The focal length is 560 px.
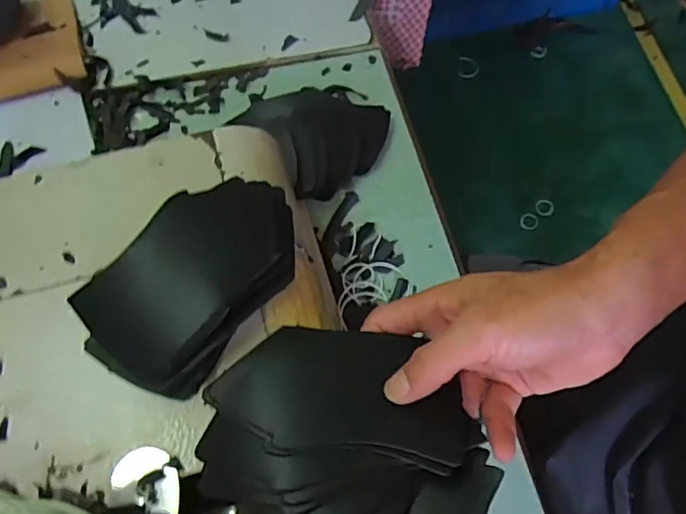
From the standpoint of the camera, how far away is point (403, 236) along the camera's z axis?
0.535 metres

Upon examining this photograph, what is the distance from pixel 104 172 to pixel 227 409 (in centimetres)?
19.4

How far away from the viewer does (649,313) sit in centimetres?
28.6

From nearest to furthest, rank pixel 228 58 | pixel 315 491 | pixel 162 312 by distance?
1. pixel 315 491
2. pixel 162 312
3. pixel 228 58

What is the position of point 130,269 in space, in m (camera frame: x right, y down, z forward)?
(-0.122, 0.007, 0.323)

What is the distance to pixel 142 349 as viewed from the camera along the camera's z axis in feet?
1.022

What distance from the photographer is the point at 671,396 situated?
0.401 m

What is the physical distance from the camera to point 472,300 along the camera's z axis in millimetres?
288

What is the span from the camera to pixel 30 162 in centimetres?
57.4

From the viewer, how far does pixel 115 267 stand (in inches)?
12.79

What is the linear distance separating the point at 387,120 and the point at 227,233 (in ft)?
1.020

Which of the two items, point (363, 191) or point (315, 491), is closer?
point (315, 491)

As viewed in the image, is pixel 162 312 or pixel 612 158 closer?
pixel 162 312

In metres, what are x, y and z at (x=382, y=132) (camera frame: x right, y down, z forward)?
(0.041, -0.130, 0.588)

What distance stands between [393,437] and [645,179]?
168.0 cm

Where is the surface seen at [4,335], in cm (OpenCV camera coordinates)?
(-20.4, 4.7, 33.9)

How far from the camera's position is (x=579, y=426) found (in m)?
0.433

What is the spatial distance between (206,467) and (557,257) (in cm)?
143.4

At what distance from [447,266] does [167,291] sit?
0.279m

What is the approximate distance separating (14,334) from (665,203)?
1.238 feet

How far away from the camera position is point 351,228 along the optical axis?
1.764 feet

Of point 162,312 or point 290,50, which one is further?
point 290,50

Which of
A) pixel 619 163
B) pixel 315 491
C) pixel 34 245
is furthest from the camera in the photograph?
pixel 619 163
